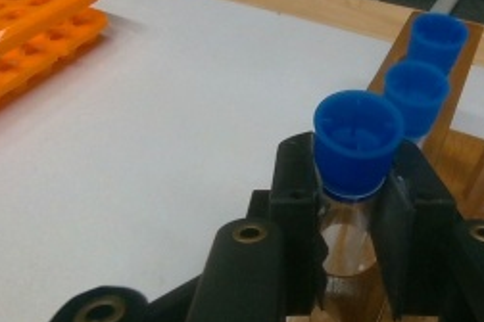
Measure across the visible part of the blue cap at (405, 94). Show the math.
Actual span: about 1.5 cm
Endpoints: (385, 84), (437, 110)
Span in the image = sqrt((437 - 385)^2 + (110 - 84)^2) = 58 px
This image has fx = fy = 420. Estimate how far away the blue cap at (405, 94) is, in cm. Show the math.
Depth = focal length * actual span / span in the image = 420 * 1.5 / 58 = 10.9 cm
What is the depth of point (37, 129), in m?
0.276
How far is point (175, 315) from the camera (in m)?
0.063
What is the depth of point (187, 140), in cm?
26.6
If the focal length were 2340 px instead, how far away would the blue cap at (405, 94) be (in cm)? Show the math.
Depth = focal length * actual span / span in the image = 2340 * 1.5 / 58 = 60.5 cm
